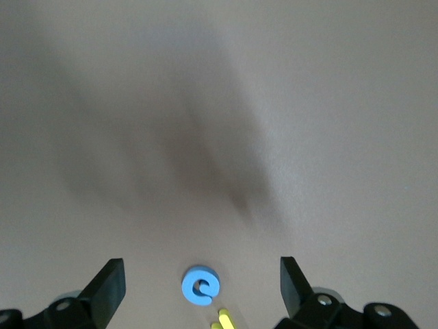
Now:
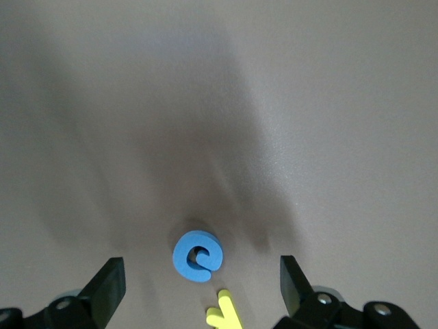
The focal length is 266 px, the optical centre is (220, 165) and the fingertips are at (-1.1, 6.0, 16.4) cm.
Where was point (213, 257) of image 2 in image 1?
[212, 287]
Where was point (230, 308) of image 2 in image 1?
[229, 324]
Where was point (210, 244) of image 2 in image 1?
[209, 277]
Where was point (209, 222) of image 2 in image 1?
[208, 259]
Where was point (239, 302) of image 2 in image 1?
[236, 318]
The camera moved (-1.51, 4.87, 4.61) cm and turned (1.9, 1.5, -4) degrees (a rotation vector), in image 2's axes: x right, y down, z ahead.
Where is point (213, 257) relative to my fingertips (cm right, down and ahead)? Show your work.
Same point in image 1: (212, 287)
Lens distortion: small
Without the rotation = (212, 287) rotated by (-1.9, -1.5, 4) degrees = (196, 297)
Disparity in y = 297 - 257 = 40 px
Pixels from centre = 297 - 165 = 132 px
Depth = (focal length × move down - pixels from centre × move ahead) / disparity = (266 × 4.87 - 132 × 4.61) / 40 = (1295.42 - 608.52) / 40 = 686.9 / 40 = 17.2 cm
Right of the camera = (x - centre x) × depth / focal length = (213 - 220) × 17.2 / 266 = -0.5 cm
Down from the camera = (y - centre y) × depth / focal length = (257 - 165) × 17.2 / 266 = 5.9 cm
From the fingertips = (right, down, depth) - fingertips = (-0.5, 5.9, 17.2) - (-1.1, 6.0, 16.4) = (0.6, -0.1, 0.8) cm
Between the fingers? maybe
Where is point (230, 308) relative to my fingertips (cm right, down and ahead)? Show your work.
Same point in image 1: (229, 324)
Lens distortion: small, but there's too little parallax to triangulate reliably
Depth ≈ 17.7 cm
Right of the camera = (x - centre x) × depth / focal length = (230 - 220) × 17.7 / 266 = 0.7 cm
Down from the camera = (y - centre y) × depth / focal length = (308 - 165) × 17.7 / 266 = 9.5 cm
From the fingertips = (right, down, depth) - fingertips = (0.7, 9.5, 17.7) - (-1.1, 6.0, 16.4) = (1.8, 3.5, 1.3) cm
Between the fingers? no
